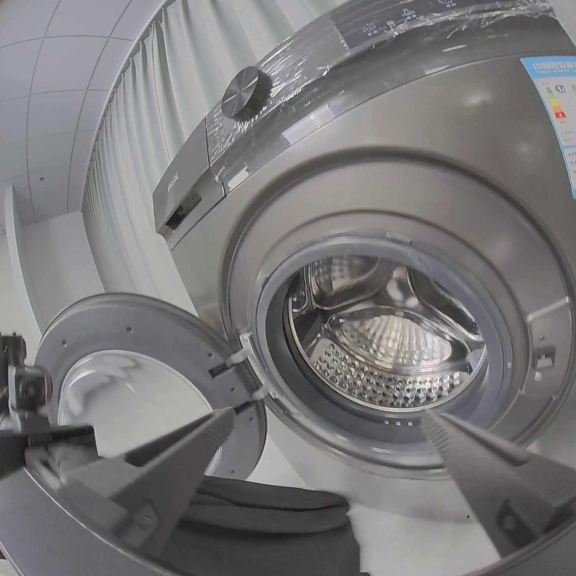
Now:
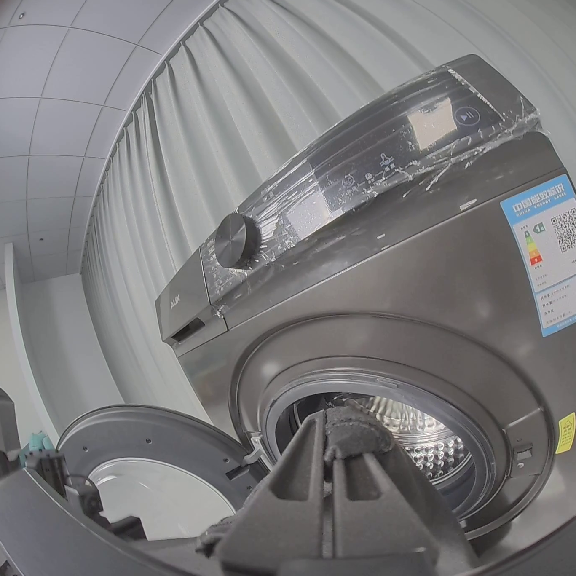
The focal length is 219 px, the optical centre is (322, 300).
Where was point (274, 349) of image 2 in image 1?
[274, 212]
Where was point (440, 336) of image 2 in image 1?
[462, 180]
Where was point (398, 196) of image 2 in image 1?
[419, 39]
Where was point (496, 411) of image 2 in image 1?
[519, 291]
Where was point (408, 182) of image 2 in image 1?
[429, 27]
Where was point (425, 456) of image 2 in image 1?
[418, 387]
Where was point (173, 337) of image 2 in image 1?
[168, 224]
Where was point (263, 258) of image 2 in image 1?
[273, 103]
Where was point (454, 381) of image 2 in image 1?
[475, 244]
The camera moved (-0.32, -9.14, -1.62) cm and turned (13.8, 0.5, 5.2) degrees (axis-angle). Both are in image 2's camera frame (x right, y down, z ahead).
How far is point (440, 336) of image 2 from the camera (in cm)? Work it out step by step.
In image 1: (462, 180)
Lens distortion: too large to triangulate
Depth by eye ≈ 16.6 cm
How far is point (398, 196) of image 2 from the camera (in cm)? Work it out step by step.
In image 1: (419, 39)
Lens distortion: too large to triangulate
Depth by eye ≈ 14.5 cm
